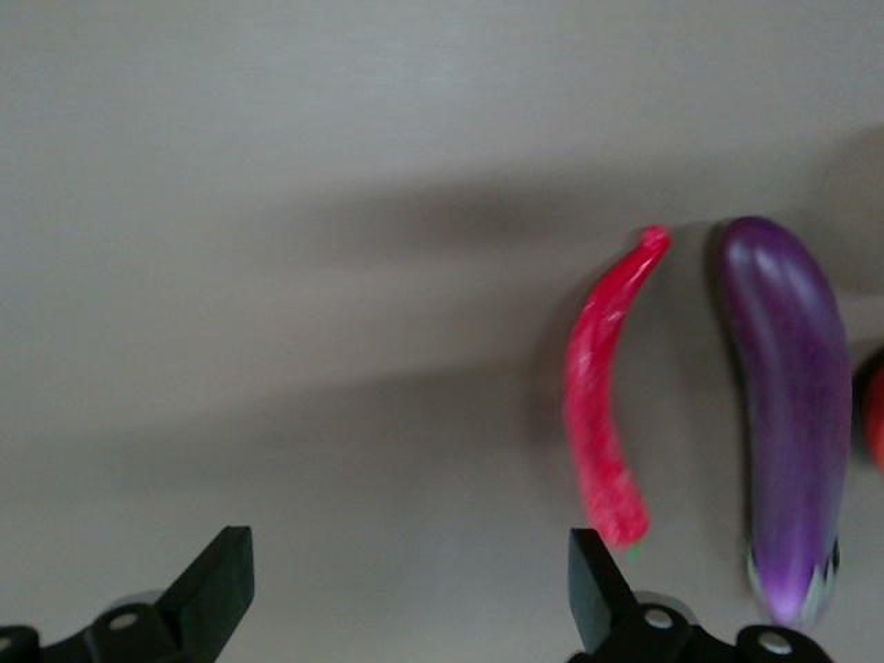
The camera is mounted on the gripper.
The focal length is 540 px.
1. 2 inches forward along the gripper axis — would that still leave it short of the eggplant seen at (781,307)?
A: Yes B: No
A
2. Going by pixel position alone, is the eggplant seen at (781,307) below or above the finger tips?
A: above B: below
A
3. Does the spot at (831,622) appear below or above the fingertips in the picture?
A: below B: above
A
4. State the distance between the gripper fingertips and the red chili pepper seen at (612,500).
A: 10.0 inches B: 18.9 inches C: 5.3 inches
C
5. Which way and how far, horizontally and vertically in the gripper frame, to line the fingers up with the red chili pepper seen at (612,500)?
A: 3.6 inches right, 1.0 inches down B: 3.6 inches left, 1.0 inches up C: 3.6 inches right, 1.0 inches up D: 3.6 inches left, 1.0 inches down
A
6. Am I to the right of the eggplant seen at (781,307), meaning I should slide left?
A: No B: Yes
A
